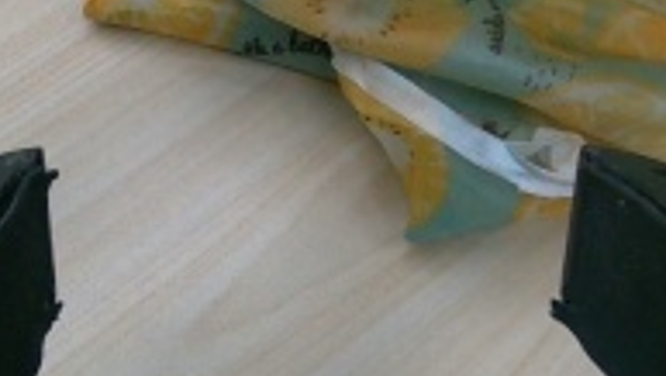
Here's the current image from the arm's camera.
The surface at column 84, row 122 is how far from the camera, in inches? 7.2 inches
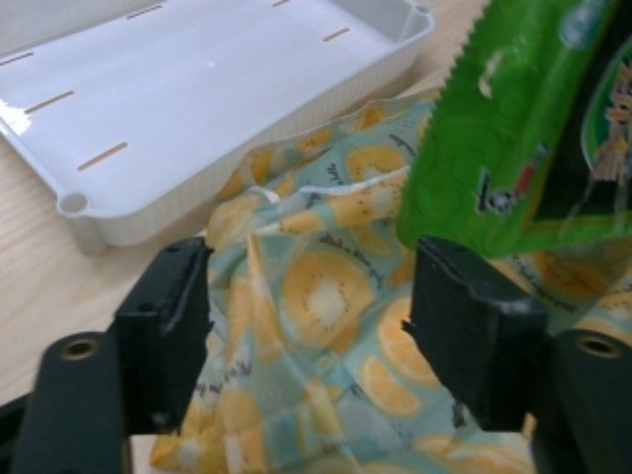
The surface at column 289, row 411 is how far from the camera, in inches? 4.8 inches
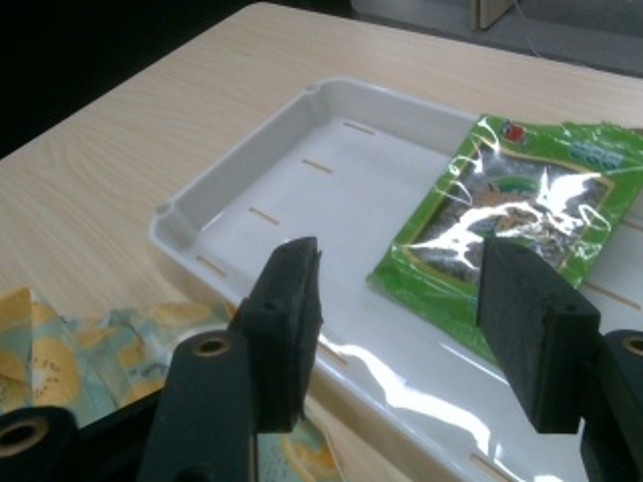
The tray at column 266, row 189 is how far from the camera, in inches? 14.2 inches
